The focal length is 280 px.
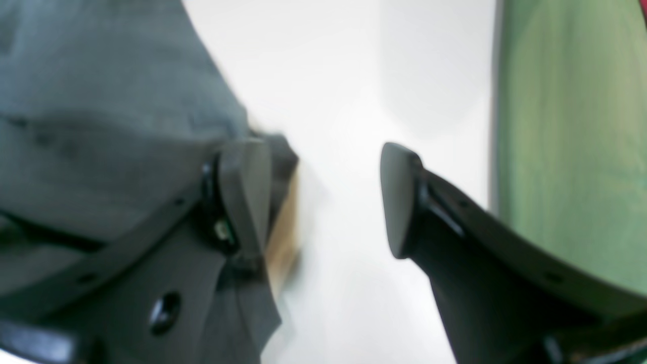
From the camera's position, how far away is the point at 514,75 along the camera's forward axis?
21.5cm

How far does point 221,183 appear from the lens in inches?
3.18

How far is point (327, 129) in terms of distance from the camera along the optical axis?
18.6 cm

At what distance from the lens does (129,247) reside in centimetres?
6.3

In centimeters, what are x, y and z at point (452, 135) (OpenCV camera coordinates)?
(9.1, -3.3, 19.7)

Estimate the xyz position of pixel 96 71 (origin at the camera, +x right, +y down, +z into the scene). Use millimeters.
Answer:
(-141, -69, 170)

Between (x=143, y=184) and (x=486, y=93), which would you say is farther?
(x=486, y=93)

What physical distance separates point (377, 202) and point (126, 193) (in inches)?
5.52

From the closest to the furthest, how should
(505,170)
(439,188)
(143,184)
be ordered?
(439,188) < (143,184) < (505,170)

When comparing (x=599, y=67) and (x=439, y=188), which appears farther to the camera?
(x=599, y=67)

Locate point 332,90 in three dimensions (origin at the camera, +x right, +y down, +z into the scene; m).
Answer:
(0.006, -0.064, 0.193)

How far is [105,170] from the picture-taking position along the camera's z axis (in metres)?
0.141

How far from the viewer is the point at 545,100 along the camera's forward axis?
21.2cm

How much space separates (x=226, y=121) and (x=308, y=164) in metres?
0.055

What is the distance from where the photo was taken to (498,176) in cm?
19.4

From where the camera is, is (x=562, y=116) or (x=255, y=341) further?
(x=562, y=116)

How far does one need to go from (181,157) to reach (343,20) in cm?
15.4

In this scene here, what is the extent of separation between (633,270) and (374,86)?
22.1 cm

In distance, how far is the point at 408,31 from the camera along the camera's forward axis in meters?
0.213

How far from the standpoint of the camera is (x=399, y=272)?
0.170 metres

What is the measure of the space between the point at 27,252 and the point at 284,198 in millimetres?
126

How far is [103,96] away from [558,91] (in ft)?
1.052

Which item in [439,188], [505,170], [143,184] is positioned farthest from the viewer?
[505,170]
